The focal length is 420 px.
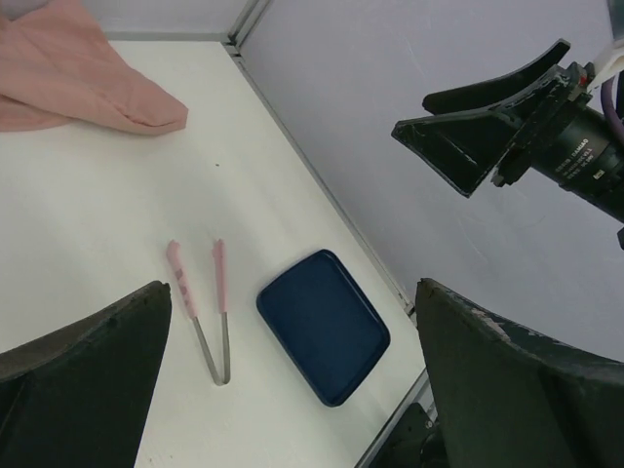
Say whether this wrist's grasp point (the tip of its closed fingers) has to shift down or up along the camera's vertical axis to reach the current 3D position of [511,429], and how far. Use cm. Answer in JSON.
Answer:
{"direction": "down", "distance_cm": 1.9}

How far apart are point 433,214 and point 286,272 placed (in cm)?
31.0

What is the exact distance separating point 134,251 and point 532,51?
597mm

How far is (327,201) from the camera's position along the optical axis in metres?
0.760

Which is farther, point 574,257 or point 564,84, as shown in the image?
point 574,257

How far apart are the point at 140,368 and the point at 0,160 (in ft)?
1.489

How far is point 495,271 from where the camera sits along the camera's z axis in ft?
2.407

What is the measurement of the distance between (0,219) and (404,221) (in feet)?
2.048

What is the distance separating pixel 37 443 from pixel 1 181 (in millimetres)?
473

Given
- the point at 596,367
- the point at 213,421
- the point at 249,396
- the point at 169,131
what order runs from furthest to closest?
the point at 169,131 → the point at 249,396 → the point at 213,421 → the point at 596,367

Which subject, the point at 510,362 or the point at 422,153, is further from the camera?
the point at 422,153

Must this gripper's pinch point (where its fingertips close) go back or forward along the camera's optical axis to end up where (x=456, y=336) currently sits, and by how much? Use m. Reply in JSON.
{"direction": "back", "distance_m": 0.038}

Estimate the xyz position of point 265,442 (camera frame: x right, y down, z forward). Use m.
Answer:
(-0.054, 0.240, 0.482)

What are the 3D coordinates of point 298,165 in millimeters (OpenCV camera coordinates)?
(-25, -124, 762)

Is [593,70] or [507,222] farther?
[507,222]

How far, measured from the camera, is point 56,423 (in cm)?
7.5

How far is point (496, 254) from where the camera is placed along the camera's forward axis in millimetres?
722

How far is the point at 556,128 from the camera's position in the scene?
0.967ft

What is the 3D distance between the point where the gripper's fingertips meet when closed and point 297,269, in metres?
0.483

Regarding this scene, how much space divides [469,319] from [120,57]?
0.665 meters

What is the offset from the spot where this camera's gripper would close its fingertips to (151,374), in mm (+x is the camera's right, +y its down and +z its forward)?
(-42, 24, -22)

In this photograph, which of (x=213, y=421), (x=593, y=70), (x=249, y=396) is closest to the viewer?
(x=593, y=70)

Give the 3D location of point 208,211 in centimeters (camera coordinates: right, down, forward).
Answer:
(-14.6, -3.2, 58.8)

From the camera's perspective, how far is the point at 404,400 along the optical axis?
0.647 metres

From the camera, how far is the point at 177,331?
0.480m

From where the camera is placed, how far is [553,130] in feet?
0.970

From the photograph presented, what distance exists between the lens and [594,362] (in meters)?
0.080
